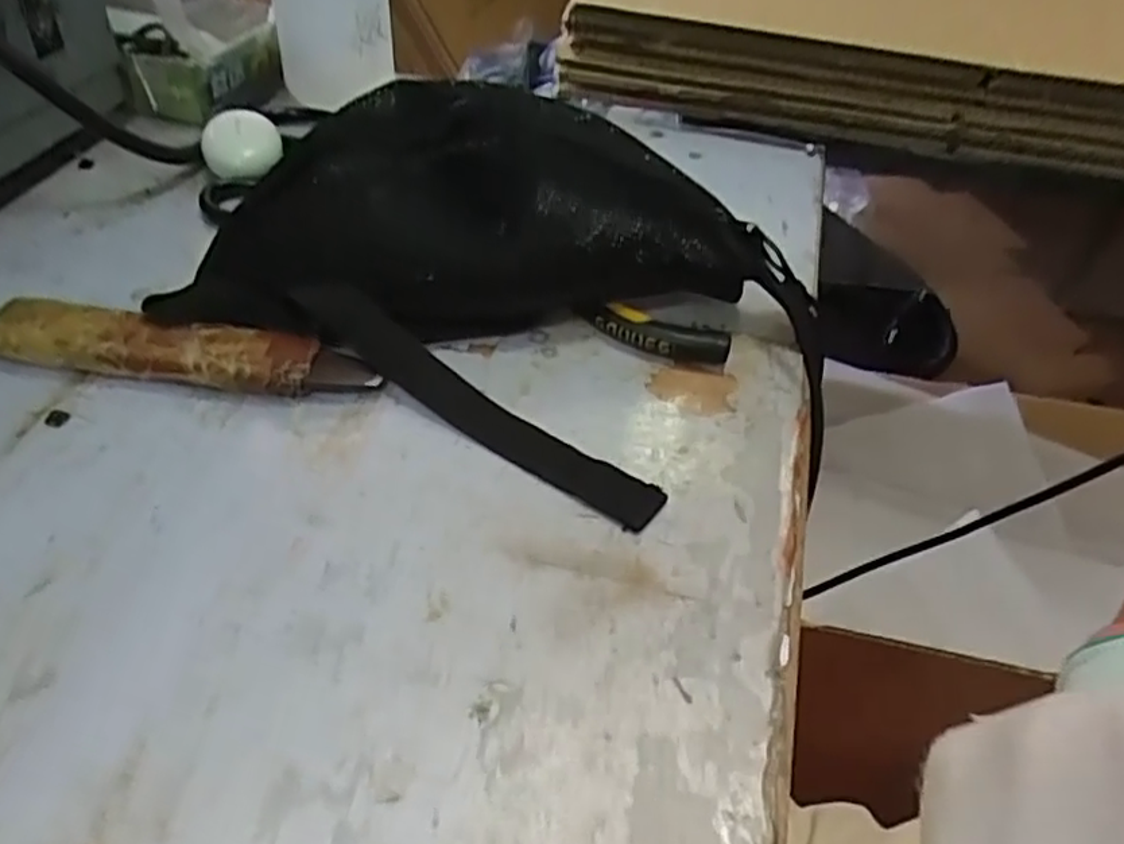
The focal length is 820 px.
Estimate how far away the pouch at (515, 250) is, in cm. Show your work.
Edge pixels: (225, 218), (819, 477)
True size ≈ 31.5 cm
Size in the image = sqrt((819 - 225)^2 + (477 - 218)^2) = 648 px
Depth = focal length * true size / size in the image = 820 * 31.5 / 648 = 39.9 cm
